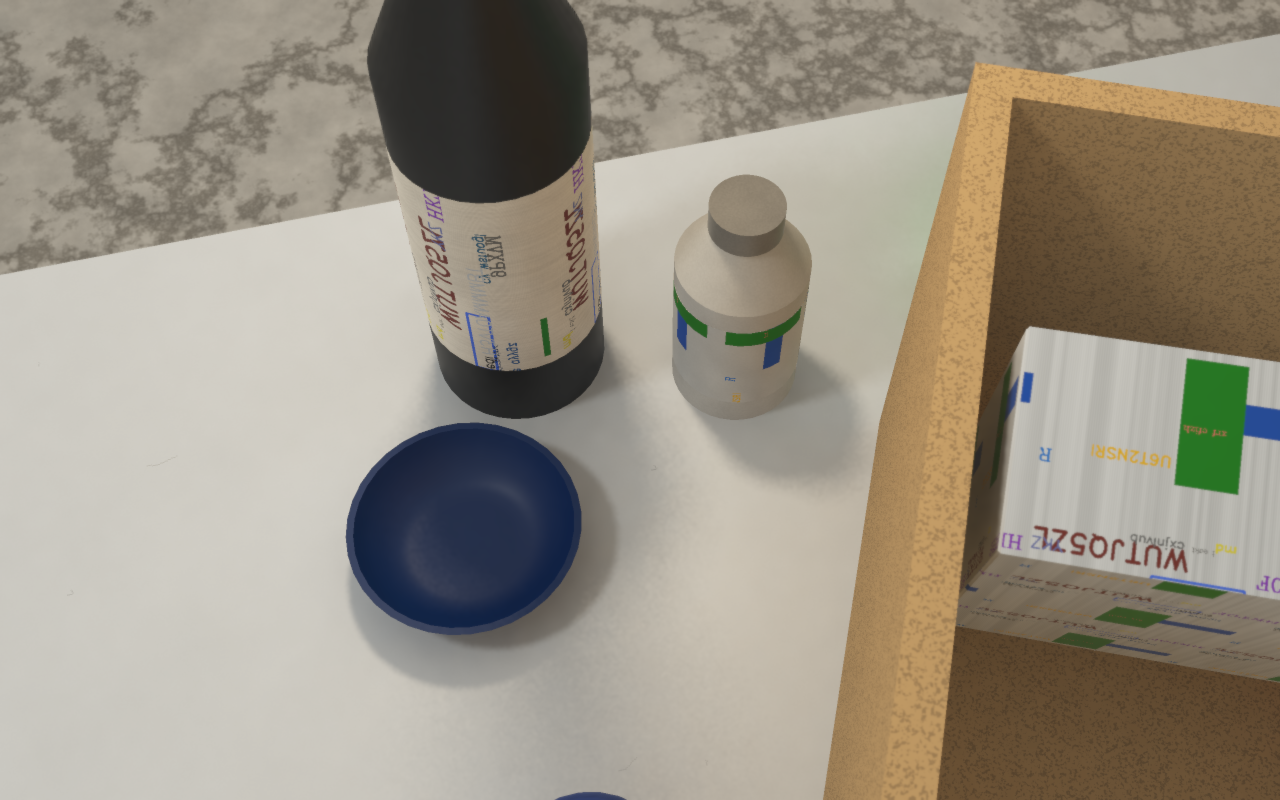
Looking through the camera, the bowl at (463, 528) is about 59.6 centimeters away.
When the bottle at (739, 301) and the spot at (997, 154) are compared by camera distance, the farther is the bottle at (739, 301).
In this image, the depth of the spot at (8, 103) is roughly 193.0 centimeters.
The Euclidean distance from the bowl at (463, 528) to the bottle at (739, 301) measures 15.2 centimeters.
The distance from the spot at (1178, 290) to the spot at (902, 569) is 18.4 centimeters.
From the lens, the spot at (982, 787) is about 53.8 centimeters away.
The spot at (826, 41) lies at a distance from the spot at (982, 787) of about 158.2 centimeters.
